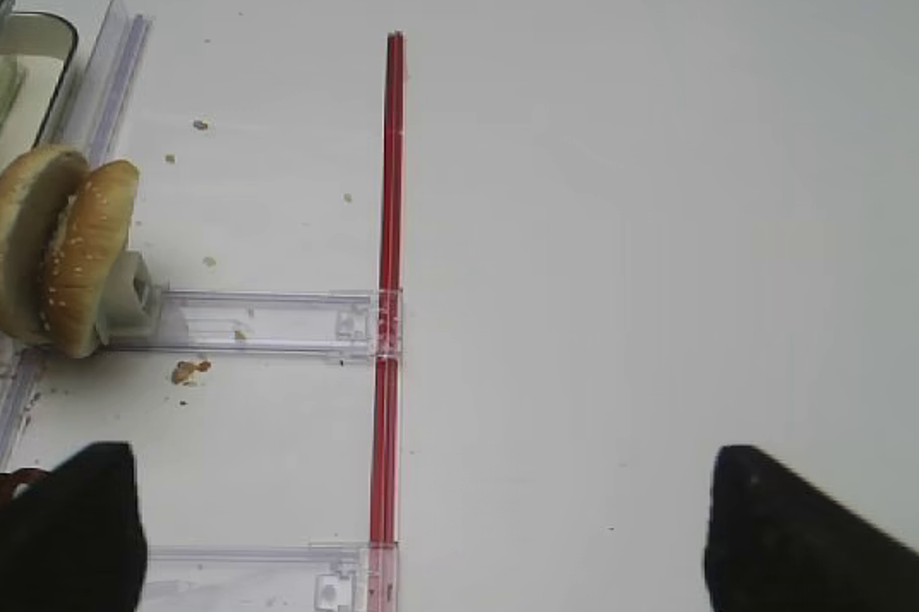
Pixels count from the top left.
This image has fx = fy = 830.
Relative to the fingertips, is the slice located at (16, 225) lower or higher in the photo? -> In the photo, the slice located at (16, 225) appears higher than the fingertips.
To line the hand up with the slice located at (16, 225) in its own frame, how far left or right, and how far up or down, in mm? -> Shift 157 millimeters left and 27 millimeters down.
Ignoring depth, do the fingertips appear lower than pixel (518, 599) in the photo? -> No.
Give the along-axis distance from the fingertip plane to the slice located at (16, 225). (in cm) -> Looks like 21.2 centimeters.
